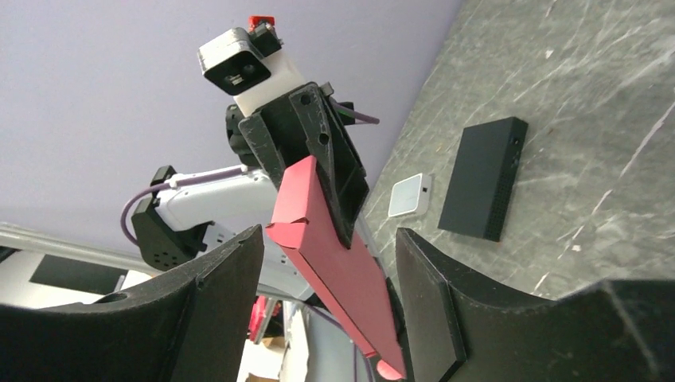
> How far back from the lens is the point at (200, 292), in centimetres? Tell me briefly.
Close to 8.3 centimetres.
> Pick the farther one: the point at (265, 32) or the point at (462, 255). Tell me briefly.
That would be the point at (462, 255).
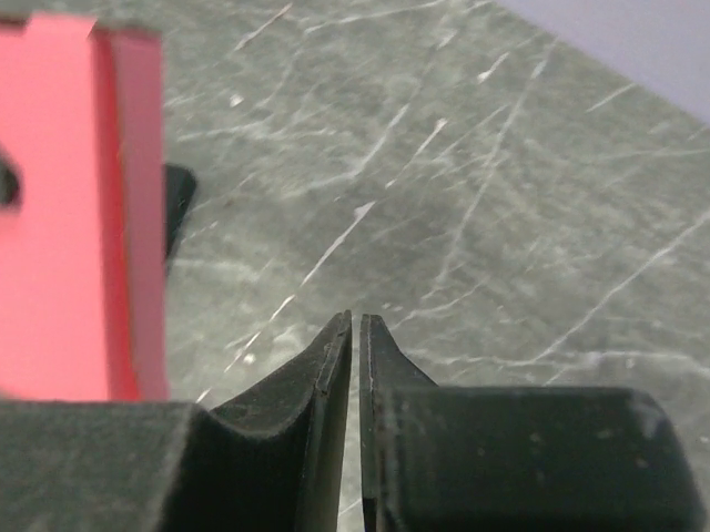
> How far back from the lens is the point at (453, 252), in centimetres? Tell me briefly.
Close to 42.6 centimetres.
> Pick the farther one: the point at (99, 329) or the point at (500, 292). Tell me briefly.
That would be the point at (500, 292).
